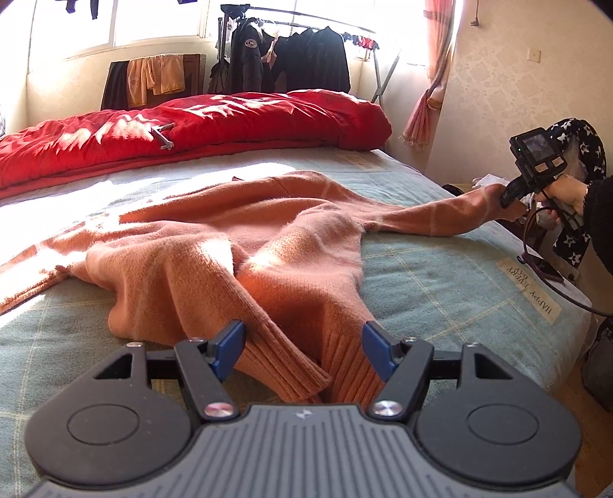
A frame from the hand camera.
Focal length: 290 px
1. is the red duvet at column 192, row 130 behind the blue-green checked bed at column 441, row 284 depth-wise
yes
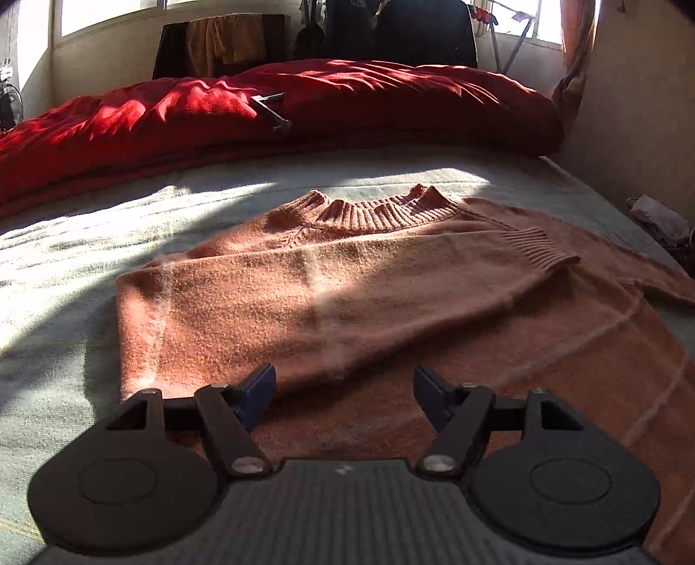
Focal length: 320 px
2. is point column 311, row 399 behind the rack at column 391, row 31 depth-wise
no
